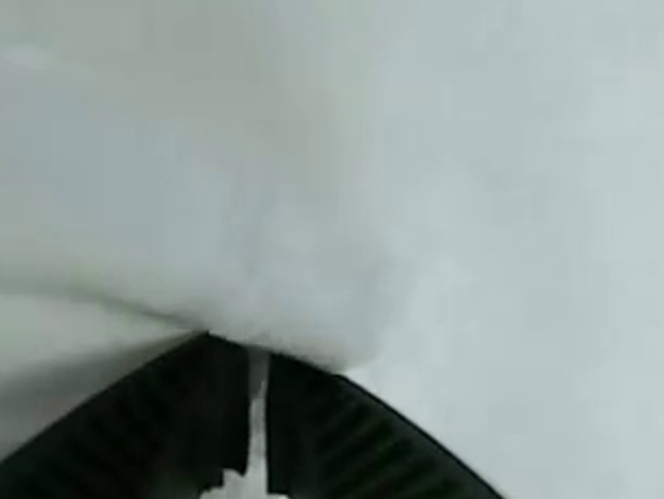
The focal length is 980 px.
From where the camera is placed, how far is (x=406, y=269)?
5.19 inches

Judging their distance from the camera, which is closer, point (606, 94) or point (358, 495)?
point (358, 495)

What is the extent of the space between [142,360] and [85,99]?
0.035 metres

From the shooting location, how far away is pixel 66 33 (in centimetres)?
12.8

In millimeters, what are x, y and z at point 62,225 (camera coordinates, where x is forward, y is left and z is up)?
(127, 35, 3)

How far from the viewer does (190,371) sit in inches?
4.78

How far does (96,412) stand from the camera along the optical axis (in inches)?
4.42

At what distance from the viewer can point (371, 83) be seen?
0.131 metres

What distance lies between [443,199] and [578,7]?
0.103ft

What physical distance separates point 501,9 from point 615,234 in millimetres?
34

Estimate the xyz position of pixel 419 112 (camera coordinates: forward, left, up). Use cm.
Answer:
(13.2, -1.2, 1.8)

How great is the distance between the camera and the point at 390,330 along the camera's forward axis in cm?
13.0

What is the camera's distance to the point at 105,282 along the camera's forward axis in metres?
0.128

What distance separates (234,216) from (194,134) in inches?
0.47

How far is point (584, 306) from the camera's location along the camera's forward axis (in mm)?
134

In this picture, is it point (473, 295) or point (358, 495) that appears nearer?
point (358, 495)

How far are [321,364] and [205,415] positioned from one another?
0.019m

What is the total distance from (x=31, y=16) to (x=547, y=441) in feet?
0.293

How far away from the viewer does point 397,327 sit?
131mm

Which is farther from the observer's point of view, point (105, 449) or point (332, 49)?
point (332, 49)

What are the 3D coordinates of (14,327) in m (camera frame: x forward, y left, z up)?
(0.129, 0.042, -0.010)
